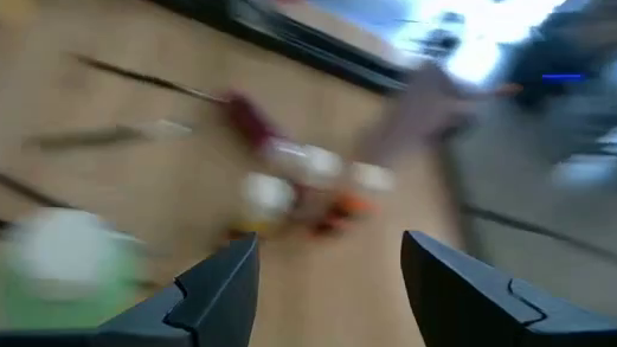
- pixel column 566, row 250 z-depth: 2.250 m
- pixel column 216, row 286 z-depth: 0.071 m
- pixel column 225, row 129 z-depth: 0.421 m
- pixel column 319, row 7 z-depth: 0.681 m
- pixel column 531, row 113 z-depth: 3.254 m
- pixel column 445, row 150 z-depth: 0.585 m
